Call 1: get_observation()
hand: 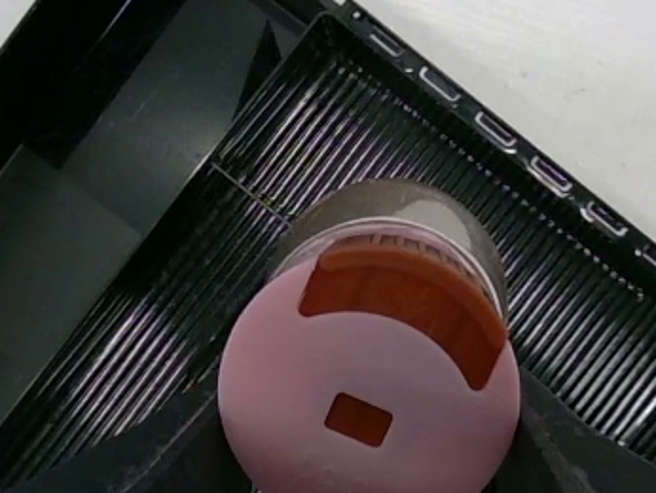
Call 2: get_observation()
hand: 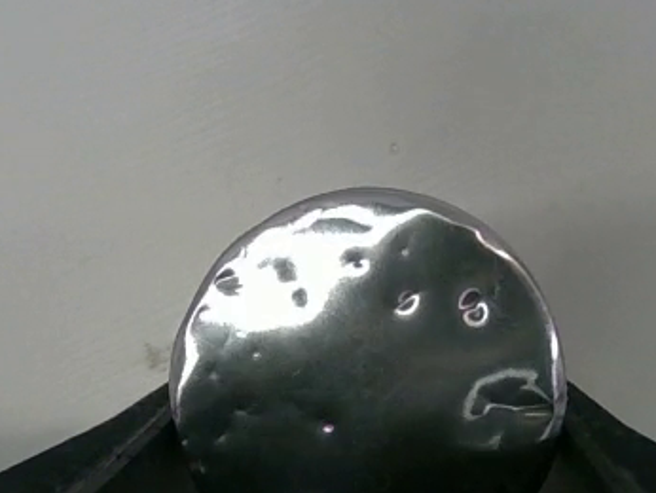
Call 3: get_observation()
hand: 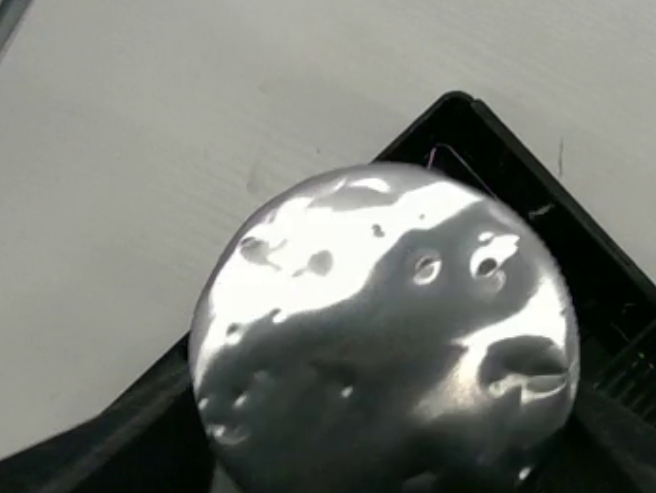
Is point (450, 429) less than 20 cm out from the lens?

yes

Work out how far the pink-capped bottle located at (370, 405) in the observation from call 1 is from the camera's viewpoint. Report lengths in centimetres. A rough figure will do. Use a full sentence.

Looking through the camera, the pink-capped bottle located at (370, 405) in the observation from call 1 is about 11 cm away.

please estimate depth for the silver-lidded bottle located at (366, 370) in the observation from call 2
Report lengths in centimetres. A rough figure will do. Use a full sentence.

The z-distance from the camera to the silver-lidded bottle located at (366, 370) in the observation from call 2 is 11 cm.

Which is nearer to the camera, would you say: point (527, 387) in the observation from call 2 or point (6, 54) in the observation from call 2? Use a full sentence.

Of point (527, 387) in the observation from call 2 and point (6, 54) in the observation from call 2, the shallower in depth is point (527, 387) in the observation from call 2.

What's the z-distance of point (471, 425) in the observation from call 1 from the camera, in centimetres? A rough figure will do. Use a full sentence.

The camera sees point (471, 425) in the observation from call 1 at a depth of 11 cm.

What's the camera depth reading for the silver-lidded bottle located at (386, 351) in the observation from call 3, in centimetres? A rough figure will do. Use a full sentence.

The silver-lidded bottle located at (386, 351) in the observation from call 3 lies at roughly 10 cm from the camera.

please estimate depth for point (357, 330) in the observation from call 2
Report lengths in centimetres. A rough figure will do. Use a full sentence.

Point (357, 330) in the observation from call 2 appears at a camera distance of 11 cm.

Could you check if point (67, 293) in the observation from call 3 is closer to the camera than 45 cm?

yes

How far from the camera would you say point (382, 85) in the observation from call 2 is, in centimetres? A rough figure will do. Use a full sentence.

Looking through the camera, point (382, 85) in the observation from call 2 is about 34 cm away.

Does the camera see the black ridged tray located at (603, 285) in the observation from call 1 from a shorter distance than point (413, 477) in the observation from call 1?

no

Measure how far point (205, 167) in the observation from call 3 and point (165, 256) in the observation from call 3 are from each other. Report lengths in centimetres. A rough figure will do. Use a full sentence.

From point (205, 167) in the observation from call 3 to point (165, 256) in the observation from call 3 it is 3 cm.

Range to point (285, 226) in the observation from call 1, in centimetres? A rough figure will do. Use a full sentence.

Measured from the camera, point (285, 226) in the observation from call 1 is 32 cm away.

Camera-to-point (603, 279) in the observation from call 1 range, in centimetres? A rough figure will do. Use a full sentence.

The camera is separated from point (603, 279) in the observation from call 1 by 31 cm.

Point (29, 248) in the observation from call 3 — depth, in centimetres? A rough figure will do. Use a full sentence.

The distance between the lens and point (29, 248) in the observation from call 3 is 27 cm.

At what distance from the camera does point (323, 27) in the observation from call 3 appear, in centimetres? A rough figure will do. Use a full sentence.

The z-distance from the camera to point (323, 27) in the observation from call 3 is 27 cm.

